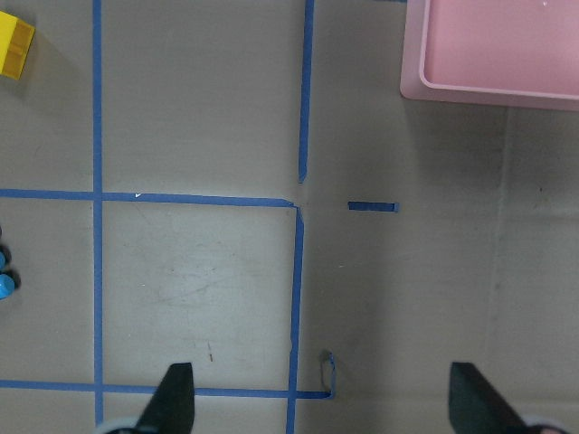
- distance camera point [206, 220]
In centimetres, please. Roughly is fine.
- 50 centimetres
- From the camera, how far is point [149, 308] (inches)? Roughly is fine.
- 20 inches
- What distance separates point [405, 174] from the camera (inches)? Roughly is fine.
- 20 inches
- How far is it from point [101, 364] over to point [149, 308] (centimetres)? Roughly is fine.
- 9 centimetres
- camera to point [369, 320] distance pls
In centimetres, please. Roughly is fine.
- 52 centimetres
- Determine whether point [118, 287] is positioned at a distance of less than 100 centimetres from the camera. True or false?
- true
